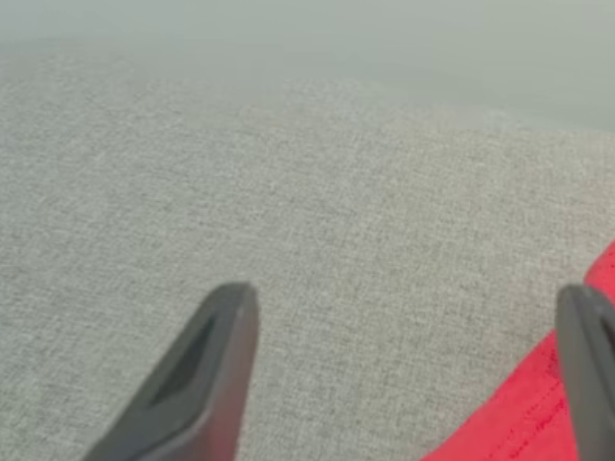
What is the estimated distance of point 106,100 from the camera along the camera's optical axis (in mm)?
351

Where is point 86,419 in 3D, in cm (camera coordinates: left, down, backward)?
(5.7, 5.0, -20.2)

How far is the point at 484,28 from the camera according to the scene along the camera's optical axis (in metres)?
0.65

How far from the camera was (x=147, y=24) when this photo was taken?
27.85 inches

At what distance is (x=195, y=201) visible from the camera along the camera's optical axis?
286mm

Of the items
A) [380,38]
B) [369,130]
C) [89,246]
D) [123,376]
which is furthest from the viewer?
[380,38]

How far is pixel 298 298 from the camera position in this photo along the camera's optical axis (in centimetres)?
24.3

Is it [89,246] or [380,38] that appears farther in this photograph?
[380,38]

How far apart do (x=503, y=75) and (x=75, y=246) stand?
49.4 centimetres

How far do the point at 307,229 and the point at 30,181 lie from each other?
4.17 inches

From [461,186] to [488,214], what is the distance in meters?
0.02

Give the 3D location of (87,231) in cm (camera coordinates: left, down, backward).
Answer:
(7.4, 0.1, -26.7)

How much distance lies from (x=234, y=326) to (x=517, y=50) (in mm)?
607

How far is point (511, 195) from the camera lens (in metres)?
0.30

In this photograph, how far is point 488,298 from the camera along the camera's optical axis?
247 millimetres

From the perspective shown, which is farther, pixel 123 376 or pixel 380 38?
pixel 380 38

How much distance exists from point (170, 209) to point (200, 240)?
2.2 centimetres

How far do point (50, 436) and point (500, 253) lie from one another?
0.16 meters

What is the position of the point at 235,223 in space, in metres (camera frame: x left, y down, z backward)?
(0.025, -0.002, -0.275)

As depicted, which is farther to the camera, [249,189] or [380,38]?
[380,38]

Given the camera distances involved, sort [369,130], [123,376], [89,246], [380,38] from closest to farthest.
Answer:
[123,376] → [89,246] → [369,130] → [380,38]

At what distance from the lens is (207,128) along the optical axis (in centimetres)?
33.3

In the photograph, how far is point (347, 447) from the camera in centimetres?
19.5
